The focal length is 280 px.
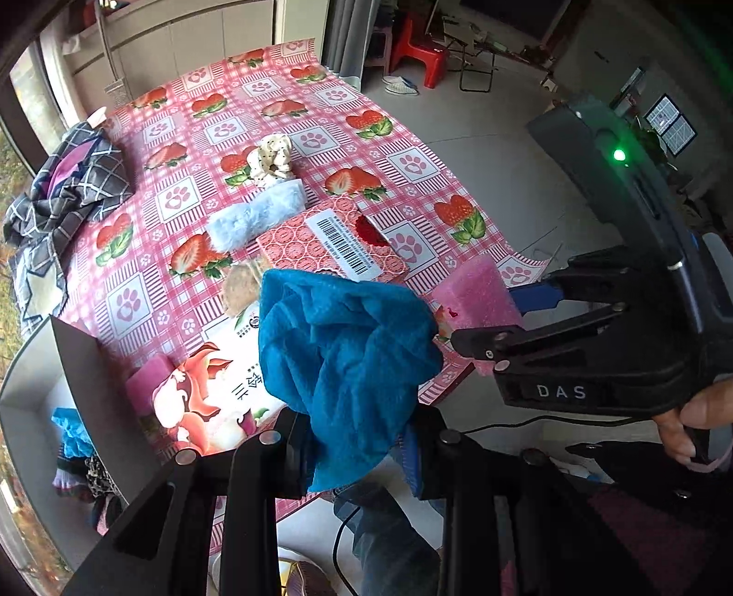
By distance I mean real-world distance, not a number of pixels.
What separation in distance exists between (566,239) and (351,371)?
5.607 feet

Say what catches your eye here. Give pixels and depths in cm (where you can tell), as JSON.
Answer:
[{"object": "crumpled blue towel", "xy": [343, 357], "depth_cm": 8.5}, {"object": "checked dark garment", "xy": [66, 191]}, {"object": "white printed box", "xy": [213, 390], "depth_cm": 20.9}, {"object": "grey open box", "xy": [47, 399]}, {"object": "cream dotted scrunchie", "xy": [273, 159], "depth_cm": 36.2}, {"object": "pink sponge", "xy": [144, 380], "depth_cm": 23.2}]

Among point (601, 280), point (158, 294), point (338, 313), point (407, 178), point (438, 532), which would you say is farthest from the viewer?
point (438, 532)

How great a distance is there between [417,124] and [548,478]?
1.716 m

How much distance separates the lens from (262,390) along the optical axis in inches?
8.61

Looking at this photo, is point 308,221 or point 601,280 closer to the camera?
point 601,280

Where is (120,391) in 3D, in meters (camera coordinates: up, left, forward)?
(-0.109, 0.300, 0.234)

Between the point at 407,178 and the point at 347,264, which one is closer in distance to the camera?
the point at 347,264

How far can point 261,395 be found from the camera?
217mm

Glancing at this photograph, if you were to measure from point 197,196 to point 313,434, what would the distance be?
0.405 m

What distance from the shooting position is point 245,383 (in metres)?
0.217

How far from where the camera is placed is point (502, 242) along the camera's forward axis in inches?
16.47

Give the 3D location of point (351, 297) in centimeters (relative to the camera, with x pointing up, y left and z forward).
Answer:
(0.0, 0.4, 8.4)

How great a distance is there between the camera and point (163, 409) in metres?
0.193

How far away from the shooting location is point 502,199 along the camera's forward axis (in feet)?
4.213

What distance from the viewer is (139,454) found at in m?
0.191

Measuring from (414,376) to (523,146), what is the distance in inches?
85.58

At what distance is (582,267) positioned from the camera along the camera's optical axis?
14.7 centimetres
